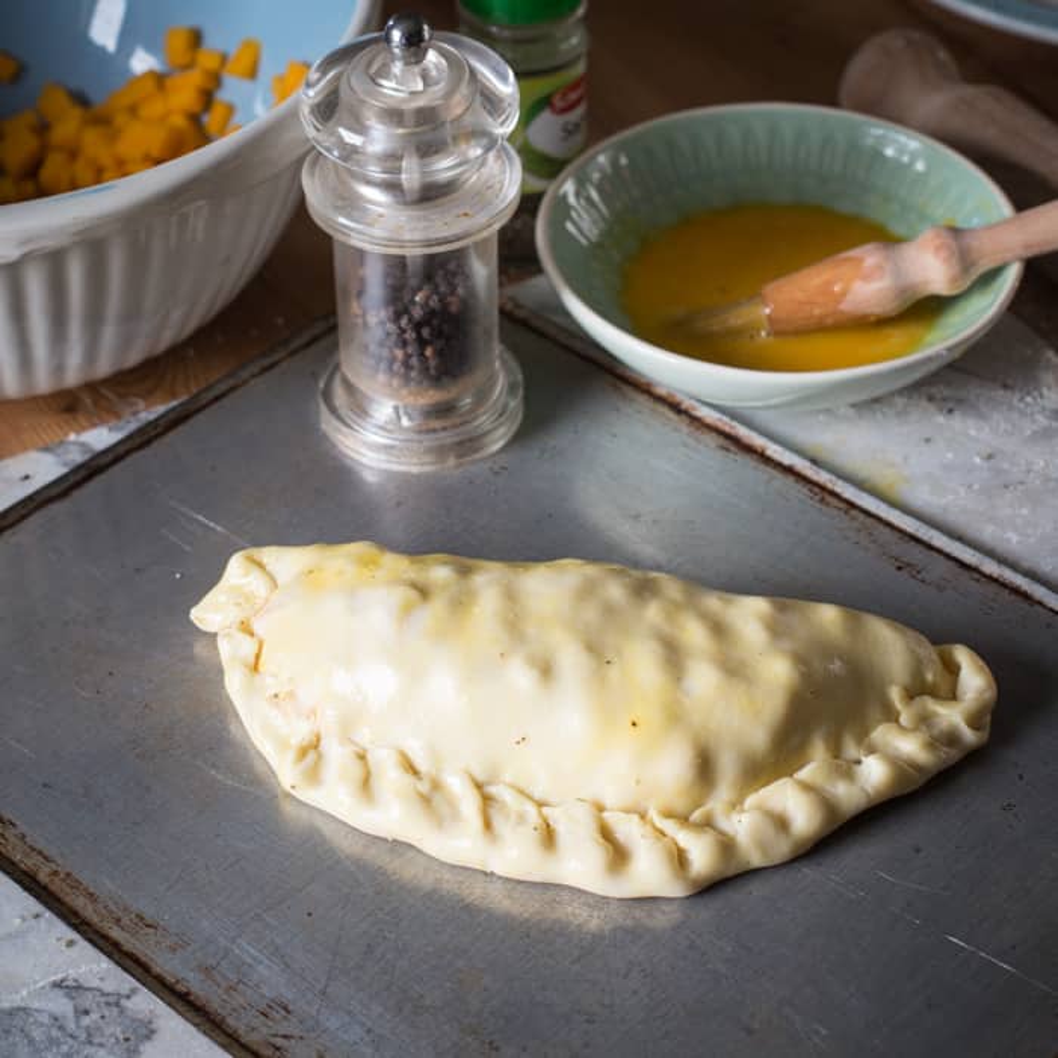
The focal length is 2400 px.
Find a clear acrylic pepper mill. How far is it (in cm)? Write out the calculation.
Pixel: (414, 242)
Edges: (405, 15), (423, 469)
Size in pixels = sqrt((423 - 405)**2 + (469 - 15)**2) = 454 px
Physical size ~ 12.9 cm
Depth = focal length * physical size / size in pixels = 2400 * 12.9 / 454 = 68.2 cm
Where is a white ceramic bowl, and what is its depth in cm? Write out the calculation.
Pixel: (764, 171)
Edges: (537, 225), (1004, 216)
Size in pixels = sqrt((1004 - 537)**2 + (225 - 216)**2) = 467 px
Physical size ~ 15.0 cm
Depth = focal length * physical size / size in pixels = 2400 * 15.0 / 467 = 77.1 cm
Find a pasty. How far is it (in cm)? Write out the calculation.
Pixel: (579, 712)
Edges: (228, 676), (972, 748)
Size in pixels = sqrt((972 - 228)**2 + (748 - 676)**2) = 747 px
Physical size ~ 19.6 cm
Depth = focal length * physical size / size in pixels = 2400 * 19.6 / 747 = 63.0 cm
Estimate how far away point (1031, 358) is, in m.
0.754
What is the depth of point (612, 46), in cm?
88.4
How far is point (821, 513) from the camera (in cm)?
70.0
